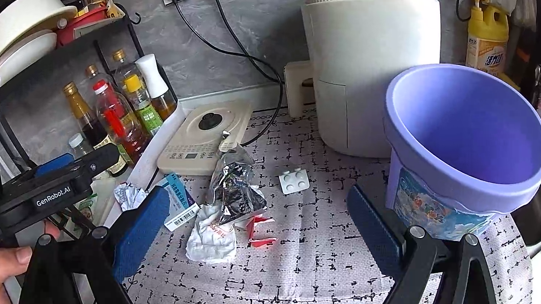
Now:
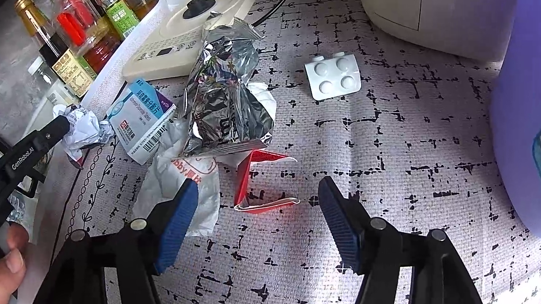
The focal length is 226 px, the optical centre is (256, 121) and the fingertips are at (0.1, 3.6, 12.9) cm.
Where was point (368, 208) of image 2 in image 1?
[308, 244]
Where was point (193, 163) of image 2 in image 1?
[221, 226]
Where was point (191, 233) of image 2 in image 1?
[221, 261]
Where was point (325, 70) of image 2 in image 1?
[289, 179]
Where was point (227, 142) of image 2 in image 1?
[244, 214]
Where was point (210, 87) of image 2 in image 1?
[231, 188]
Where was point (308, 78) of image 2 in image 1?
[280, 183]
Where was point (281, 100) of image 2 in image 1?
[266, 194]
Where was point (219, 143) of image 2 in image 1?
[239, 216]
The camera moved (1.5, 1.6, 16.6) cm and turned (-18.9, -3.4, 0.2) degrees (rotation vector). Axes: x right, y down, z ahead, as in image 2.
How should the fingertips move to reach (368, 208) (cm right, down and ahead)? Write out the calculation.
In image 1: (308, 244)
Lens distortion: too large to triangulate
Depth ≈ 11.5 cm
Right of the camera ≈ 6.6 cm
Down from the camera ≈ 5.2 cm
From the fingertips = (right, down, depth) - fingertips = (6.6, 5.2, 11.5) - (0.1, 3.6, 12.9) = (6.5, 1.6, -1.4) cm
Is that point where the fingertips would close? no
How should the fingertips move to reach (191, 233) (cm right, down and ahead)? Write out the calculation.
In image 1: (221, 261)
Lens distortion: too large to triangulate
Depth ≈ 13.1 cm
Right of the camera ≈ -4.3 cm
Down from the camera ≈ 7.4 cm
From the fingertips = (right, down, depth) - fingertips = (-4.3, 7.4, 13.1) - (0.1, 3.6, 12.9) = (-4.4, 3.8, 0.2) cm
Is that point where the fingertips would close? no
